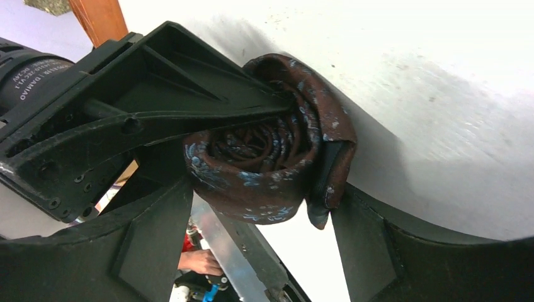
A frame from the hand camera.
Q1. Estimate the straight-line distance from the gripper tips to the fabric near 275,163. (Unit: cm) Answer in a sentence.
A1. From the fingertips, the distance to the fabric near 275,163 comes to 2.5 cm.

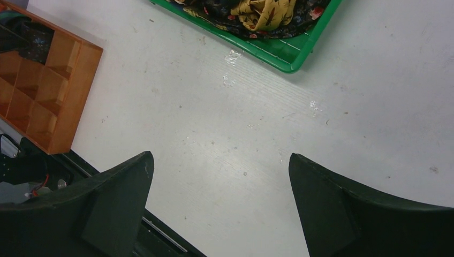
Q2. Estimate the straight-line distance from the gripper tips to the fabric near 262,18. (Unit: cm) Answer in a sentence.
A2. From the fingertips, the distance to the fabric near 262,18 comes to 24.4 cm.

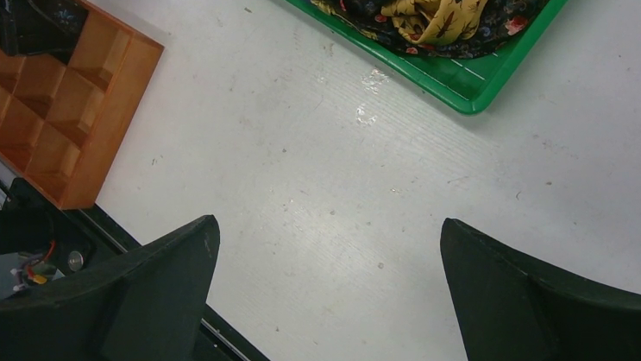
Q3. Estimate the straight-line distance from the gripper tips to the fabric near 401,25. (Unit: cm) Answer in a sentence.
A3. From the fingertips, the distance to the fabric near 401,25 comes to 28.8 cm.

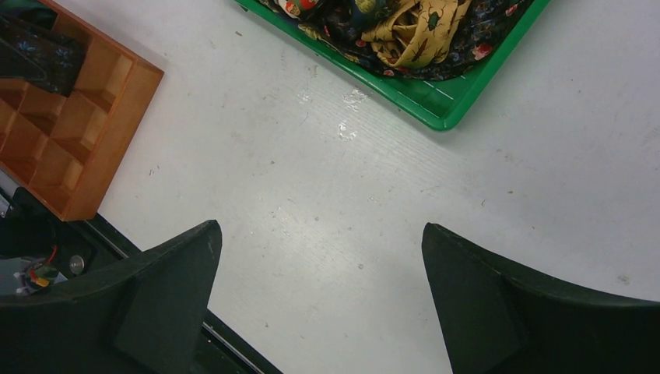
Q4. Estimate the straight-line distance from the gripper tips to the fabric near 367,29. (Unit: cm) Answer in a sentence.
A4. From the fingertips, the distance to the fabric near 367,29 comes to 27.3 cm.

